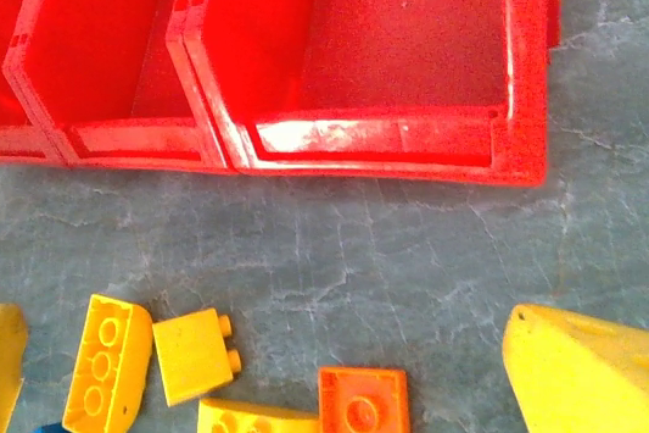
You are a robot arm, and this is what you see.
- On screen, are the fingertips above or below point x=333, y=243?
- Below.
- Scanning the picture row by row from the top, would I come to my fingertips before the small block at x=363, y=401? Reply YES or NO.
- YES.
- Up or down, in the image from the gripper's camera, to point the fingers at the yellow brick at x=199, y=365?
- Down.
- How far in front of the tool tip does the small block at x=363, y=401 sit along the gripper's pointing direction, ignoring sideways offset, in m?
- 0.049 m.
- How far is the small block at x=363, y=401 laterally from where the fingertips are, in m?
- 0.037 m right.
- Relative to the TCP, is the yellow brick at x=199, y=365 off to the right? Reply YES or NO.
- NO.
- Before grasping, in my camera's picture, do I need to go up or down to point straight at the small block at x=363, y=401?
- Down.
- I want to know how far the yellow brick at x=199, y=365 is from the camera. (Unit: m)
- 0.204 m.
